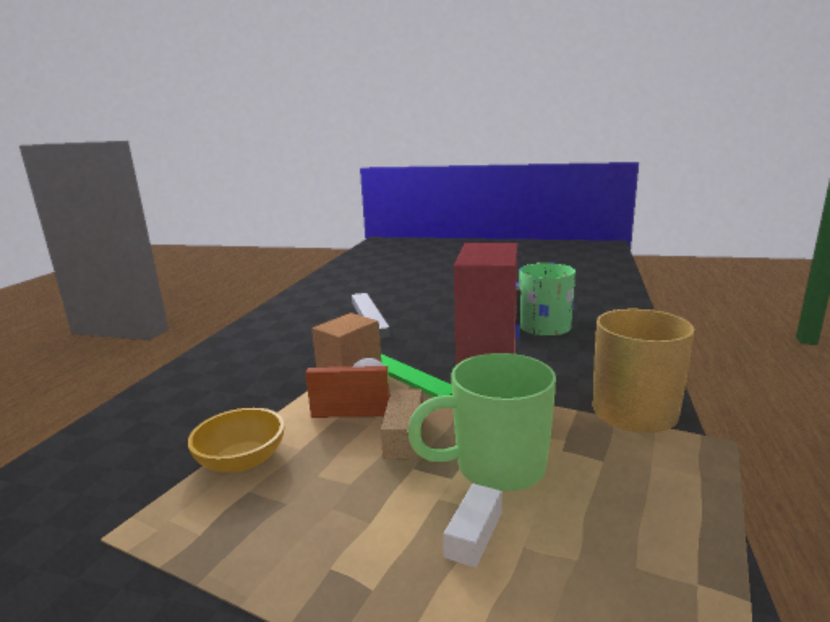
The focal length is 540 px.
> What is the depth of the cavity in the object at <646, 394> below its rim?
8.6 cm
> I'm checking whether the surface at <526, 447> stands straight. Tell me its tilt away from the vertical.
3 degrees
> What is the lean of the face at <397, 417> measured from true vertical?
90 degrees
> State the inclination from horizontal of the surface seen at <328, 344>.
89 degrees
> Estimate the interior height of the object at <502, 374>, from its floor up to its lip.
8.3 cm
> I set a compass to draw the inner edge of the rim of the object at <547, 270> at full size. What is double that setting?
7.2 cm
